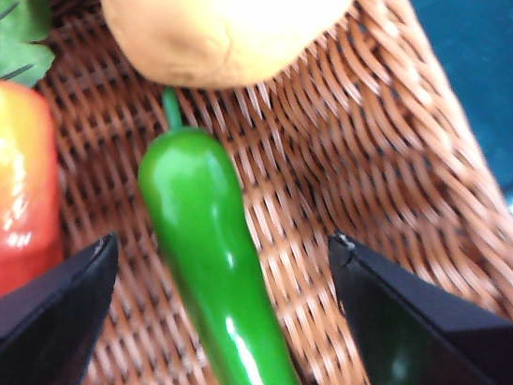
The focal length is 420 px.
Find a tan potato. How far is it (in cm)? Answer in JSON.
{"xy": [227, 1], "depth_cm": 10.7}
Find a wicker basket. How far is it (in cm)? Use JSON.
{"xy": [359, 170], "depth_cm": 14.8}
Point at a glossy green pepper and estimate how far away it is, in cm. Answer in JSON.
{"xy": [204, 249], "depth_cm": 13.2}
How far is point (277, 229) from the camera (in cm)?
17.1
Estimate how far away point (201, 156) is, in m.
0.137
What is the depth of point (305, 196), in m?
0.172
